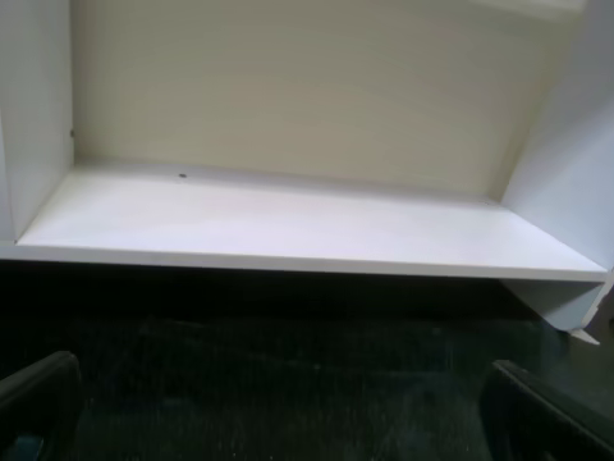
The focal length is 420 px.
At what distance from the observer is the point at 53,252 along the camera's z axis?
0.284 meters

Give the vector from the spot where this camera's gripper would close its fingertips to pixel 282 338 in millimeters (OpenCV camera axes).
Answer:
(-17, 67, 281)

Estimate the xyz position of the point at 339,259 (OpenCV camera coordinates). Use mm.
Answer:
(26, 24, 349)

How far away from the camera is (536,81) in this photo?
1.788ft

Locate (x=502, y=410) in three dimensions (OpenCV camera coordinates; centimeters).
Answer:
(4.1, 3.8, 9.0)

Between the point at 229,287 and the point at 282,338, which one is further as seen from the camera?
the point at 229,287

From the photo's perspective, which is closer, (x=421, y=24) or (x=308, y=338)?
(x=308, y=338)

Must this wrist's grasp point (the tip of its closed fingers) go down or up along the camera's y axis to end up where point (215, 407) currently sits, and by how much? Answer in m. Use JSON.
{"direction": "down", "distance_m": 0.097}

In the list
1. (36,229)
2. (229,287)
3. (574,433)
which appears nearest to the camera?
(574,433)

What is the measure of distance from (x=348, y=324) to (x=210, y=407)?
16.9 cm

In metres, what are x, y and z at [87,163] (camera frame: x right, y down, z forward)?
(-0.237, -0.073, 0.438)

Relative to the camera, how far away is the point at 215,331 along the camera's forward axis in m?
0.372

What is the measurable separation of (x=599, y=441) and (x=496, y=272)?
14.35 inches

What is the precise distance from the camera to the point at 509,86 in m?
0.540

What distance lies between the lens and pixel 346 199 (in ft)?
1.579

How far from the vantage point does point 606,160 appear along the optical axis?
468 mm

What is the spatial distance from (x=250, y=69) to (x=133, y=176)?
0.561 feet

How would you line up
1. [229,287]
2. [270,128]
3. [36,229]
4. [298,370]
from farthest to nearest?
[270,128], [229,287], [298,370], [36,229]

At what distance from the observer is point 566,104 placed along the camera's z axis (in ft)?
1.706

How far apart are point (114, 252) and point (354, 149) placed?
331mm

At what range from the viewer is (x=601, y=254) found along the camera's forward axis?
1.538ft

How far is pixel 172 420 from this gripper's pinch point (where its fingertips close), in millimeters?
224

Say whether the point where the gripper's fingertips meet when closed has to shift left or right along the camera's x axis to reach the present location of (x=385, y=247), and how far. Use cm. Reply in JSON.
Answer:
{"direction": "right", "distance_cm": 7.7}

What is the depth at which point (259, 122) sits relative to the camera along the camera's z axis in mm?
487

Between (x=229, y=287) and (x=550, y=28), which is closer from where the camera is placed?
(x=229, y=287)

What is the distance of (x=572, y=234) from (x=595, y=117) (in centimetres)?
13.3

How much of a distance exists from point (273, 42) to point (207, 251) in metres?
0.259
